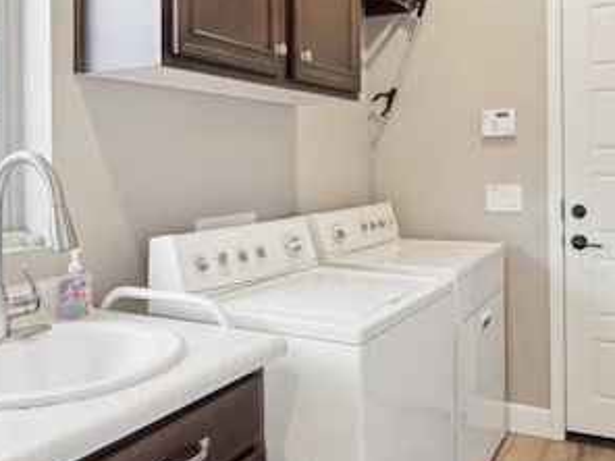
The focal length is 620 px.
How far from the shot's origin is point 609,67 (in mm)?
2401

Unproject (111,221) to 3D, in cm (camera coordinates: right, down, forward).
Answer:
(-52, -3, 178)

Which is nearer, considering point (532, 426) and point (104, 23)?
point (104, 23)

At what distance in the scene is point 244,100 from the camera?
7.34 ft

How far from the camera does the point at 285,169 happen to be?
2.48 m

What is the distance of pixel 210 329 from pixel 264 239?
0.58 metres

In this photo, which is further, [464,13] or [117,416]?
[464,13]

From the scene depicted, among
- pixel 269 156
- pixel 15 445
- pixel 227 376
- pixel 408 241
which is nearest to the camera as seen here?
pixel 15 445

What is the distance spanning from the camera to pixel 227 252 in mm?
1855

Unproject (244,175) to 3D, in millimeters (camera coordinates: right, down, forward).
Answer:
(-216, -204, 2263)

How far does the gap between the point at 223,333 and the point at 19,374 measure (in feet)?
1.31

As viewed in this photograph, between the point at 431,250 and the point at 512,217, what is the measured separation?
1.44 ft

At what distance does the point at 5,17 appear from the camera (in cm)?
162

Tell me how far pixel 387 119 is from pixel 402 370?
1.65 metres

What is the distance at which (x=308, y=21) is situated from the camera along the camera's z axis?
1.97m

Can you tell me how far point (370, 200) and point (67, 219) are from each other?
2.00 meters

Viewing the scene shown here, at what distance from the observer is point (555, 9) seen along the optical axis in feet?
8.13

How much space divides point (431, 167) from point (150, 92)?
1.46m

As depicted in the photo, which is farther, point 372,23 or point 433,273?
point 372,23

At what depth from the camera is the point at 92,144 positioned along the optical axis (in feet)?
5.61

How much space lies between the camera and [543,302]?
2664mm

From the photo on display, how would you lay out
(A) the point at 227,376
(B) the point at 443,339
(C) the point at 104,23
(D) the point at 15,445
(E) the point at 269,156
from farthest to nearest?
(E) the point at 269,156 > (B) the point at 443,339 > (C) the point at 104,23 > (A) the point at 227,376 > (D) the point at 15,445

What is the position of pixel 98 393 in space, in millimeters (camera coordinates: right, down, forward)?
(-319, 250, 1055)
